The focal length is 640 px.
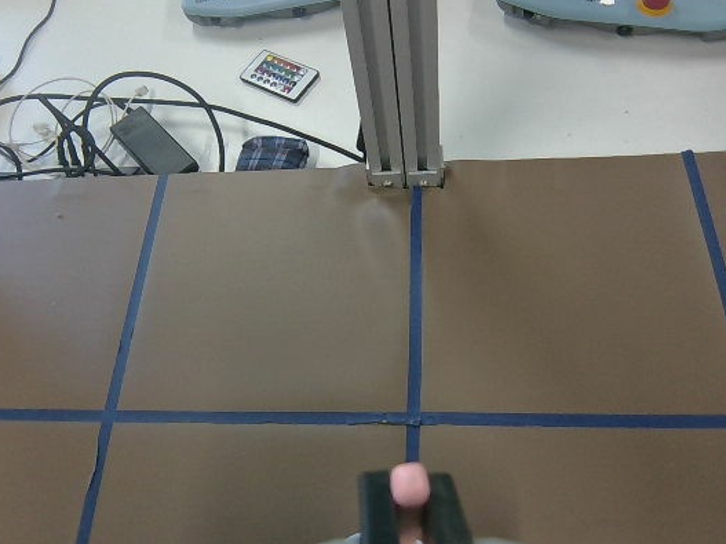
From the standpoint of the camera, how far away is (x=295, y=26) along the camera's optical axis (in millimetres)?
799

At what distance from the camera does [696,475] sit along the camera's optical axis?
0.440 metres

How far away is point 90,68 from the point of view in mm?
811

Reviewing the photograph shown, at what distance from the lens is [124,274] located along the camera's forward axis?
0.576 meters

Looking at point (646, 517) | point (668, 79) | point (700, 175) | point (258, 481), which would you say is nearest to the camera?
point (646, 517)

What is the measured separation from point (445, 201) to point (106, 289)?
0.312 metres

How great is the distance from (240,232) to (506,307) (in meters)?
0.245

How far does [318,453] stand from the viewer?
480 millimetres

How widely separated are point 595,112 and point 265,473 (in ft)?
1.652

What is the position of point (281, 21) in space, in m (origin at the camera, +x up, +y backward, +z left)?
(0.314, -0.808, 0.102)

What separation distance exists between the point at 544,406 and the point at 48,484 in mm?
385

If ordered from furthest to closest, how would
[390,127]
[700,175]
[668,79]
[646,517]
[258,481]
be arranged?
[668,79] > [700,175] > [390,127] > [258,481] > [646,517]

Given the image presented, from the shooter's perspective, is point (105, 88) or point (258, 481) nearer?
point (258, 481)

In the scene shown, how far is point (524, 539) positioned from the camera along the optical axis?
0.435 m

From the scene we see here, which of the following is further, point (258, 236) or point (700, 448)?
point (258, 236)

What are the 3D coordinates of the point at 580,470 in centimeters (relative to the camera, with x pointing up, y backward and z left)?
(-14.0, -45.2, -15.4)

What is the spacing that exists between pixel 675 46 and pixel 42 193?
2.278ft

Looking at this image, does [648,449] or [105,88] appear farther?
[105,88]

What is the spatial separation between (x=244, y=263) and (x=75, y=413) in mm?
185

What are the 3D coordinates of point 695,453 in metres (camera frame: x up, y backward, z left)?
(-0.127, -0.447, -0.232)

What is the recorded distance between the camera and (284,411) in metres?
0.499

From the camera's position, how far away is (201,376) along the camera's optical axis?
0.521m

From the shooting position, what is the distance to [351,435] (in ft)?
1.585
